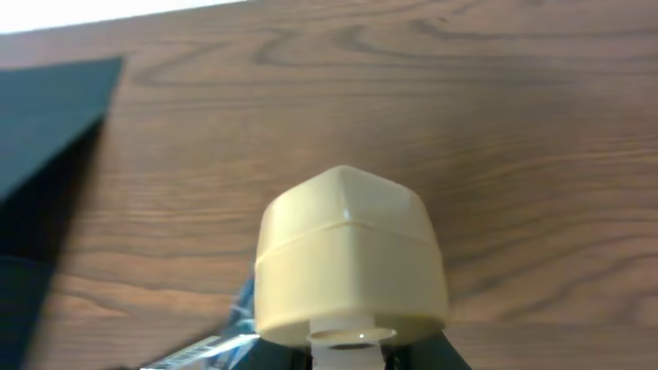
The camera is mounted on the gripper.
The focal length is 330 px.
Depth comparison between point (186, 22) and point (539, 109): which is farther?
point (186, 22)
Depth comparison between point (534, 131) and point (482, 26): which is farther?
point (482, 26)
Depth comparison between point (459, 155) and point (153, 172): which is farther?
point (153, 172)
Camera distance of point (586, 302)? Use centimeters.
21.8 cm
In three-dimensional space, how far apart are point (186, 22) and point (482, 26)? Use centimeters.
32.5 cm
